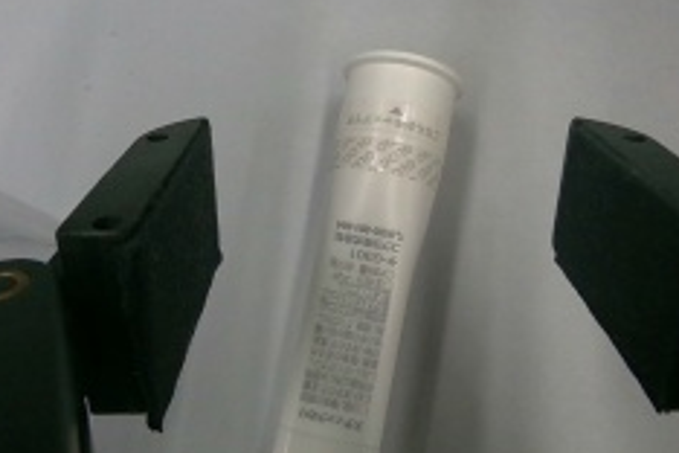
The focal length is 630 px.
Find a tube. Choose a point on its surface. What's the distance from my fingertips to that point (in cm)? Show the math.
Where the fingertips would meet: pixel (401, 202), depth ~ 11.2 cm
Tube: pixel (361, 294), depth ~ 12.2 cm
Ahead = object depth - fingertip depth = 12.2 - 11.2 = 1.0 cm
Right of the fingertips ~ -0.7 cm
Down from the fingertips ~ 1.8 cm
Total distance = sqrt(ahead**2 + right**2 + down**2) = sqrt(1.0**2 + (-0.7)**2 + 1.8**2) = 2.2 cm
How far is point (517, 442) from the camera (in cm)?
13.4
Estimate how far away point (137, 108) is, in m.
0.159
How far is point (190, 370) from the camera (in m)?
0.143
